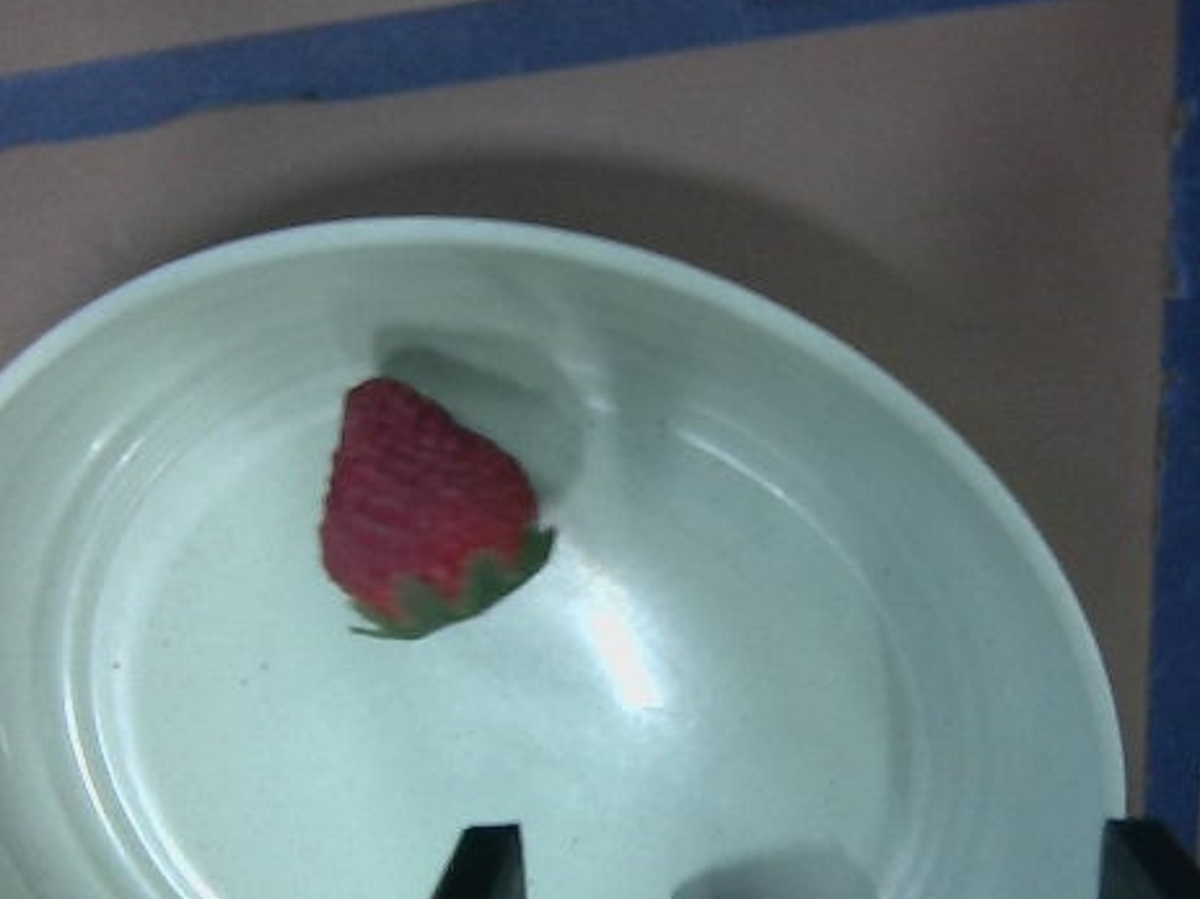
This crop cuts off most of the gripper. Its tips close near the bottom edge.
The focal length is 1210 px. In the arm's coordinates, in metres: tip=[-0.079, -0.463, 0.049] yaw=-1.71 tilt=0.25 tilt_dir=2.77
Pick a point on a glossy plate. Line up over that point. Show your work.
Glossy plate: pixel (794, 687)
Where the gripper would land: (817, 686)
Offset right in the picture ≈ -0.004 m
Offset up in the picture ≈ -0.001 m
Picture right, in the arm's axes = (cos(yaw), sin(yaw)) = (cos(-1.71), sin(-1.71)) = (-0.139, -0.990)
Picture up, in the arm's axes = (-sin(yaw), cos(yaw)) = (0.990, -0.139)
Move = offset right * picture right + offset up * picture up = -0.004 * (-0.139, -0.990) + (-0.001) * (0.990, -0.139) = (0.000, 0.004) m
New position = tip + move = (-0.079, -0.463) + (0.000, 0.004) = (-0.079, -0.459) m
Distance to move = sqrt(0.000^2 + 0.004^2) = 0.004 m
Lined up already (within 0.02 m)? 0.004 < 0.02, so yes
